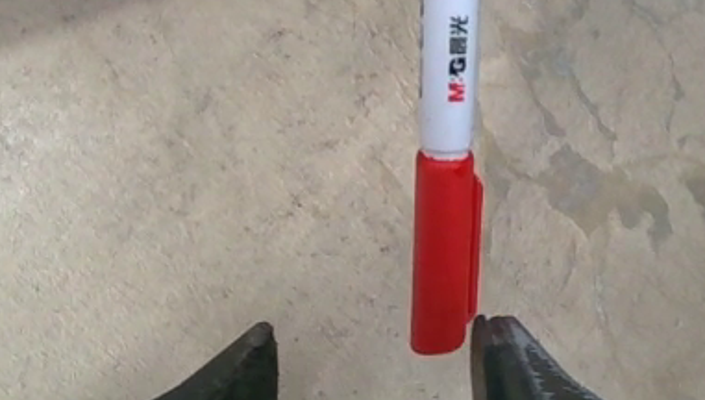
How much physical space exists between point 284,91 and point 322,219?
4.0 cm

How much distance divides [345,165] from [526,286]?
0.062 meters

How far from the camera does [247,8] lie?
23.7 cm

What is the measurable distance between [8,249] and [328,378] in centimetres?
7.9

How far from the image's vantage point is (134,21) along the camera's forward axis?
0.223 meters

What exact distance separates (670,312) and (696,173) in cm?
5.8

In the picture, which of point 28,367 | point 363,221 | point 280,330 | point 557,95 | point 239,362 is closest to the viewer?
point 239,362

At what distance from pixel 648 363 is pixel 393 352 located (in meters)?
0.081

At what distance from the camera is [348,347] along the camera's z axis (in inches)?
7.91

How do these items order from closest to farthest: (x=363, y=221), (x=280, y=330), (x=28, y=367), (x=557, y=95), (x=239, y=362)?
(x=239, y=362)
(x=28, y=367)
(x=280, y=330)
(x=363, y=221)
(x=557, y=95)

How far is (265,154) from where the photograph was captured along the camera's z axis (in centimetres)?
21.8

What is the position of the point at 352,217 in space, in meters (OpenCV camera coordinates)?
(0.001, 0.005, 0.217)

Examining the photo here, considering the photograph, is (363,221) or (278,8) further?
(278,8)

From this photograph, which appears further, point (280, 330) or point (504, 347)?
point (280, 330)

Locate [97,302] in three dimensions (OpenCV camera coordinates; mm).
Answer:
(-57, 23, 187)

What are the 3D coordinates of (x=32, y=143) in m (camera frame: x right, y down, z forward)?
(-0.076, -0.014, 0.199)

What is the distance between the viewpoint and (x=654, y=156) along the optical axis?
0.265 metres

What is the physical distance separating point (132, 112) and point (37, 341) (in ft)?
0.207

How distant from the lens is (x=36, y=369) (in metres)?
0.177

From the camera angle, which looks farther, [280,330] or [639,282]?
[639,282]

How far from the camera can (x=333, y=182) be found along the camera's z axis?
0.220m

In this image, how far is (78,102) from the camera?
0.207 m

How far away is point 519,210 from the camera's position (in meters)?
0.236
